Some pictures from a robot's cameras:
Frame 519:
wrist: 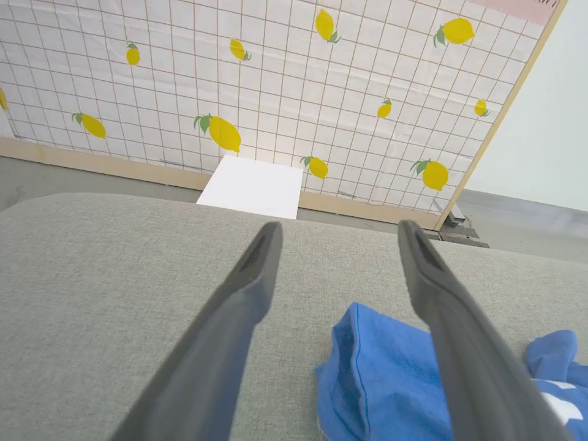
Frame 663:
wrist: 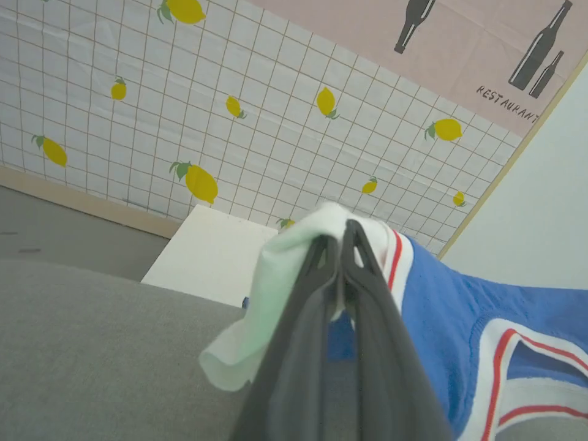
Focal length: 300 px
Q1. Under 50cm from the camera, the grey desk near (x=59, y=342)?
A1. yep

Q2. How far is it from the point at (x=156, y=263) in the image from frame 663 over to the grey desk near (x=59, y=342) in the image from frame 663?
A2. approx. 38.0cm

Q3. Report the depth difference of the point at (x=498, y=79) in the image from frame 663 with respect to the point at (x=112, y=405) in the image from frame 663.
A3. approx. 35.8cm

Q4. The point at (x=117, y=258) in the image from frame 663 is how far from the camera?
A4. approx. 75.3cm

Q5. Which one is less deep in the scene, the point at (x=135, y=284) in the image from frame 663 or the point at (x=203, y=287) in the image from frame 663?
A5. the point at (x=135, y=284) in the image from frame 663

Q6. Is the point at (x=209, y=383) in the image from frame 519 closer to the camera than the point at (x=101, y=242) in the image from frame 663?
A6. yep

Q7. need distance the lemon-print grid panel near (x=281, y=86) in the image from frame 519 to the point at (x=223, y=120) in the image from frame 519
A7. approx. 17.4cm

